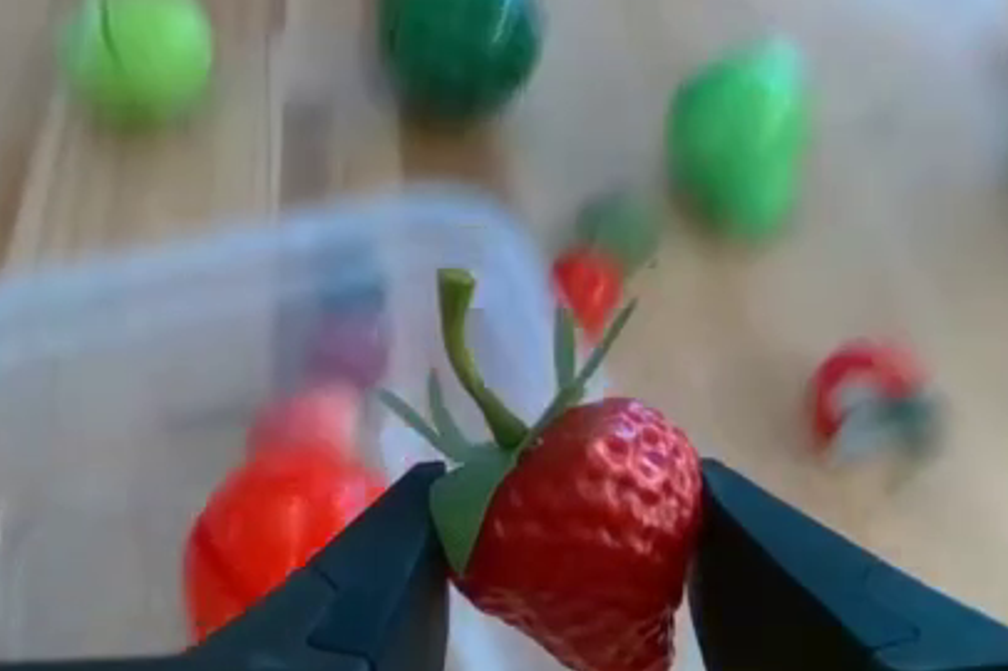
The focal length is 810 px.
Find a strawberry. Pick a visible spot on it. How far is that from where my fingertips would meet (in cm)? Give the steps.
Where the fingertips would meet: pixel (578, 498), depth ≈ 10.9 cm
Strawberry: pixel (564, 508), depth ≈ 8.6 cm
Ahead = object depth − fingertip depth = 8.6 − 10.9 = -2.3 cm
Right of the fingertips ≈ -0.4 cm
Down from the fingertips ≈ -0.3 cm
Total distance = √(ahead² + right² + down²) = √((-2.3)² + (-0.4)² + (-0.3)²) = 2.4 cm
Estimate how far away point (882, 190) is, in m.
0.321
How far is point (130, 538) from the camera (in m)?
0.221
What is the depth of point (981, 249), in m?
0.307
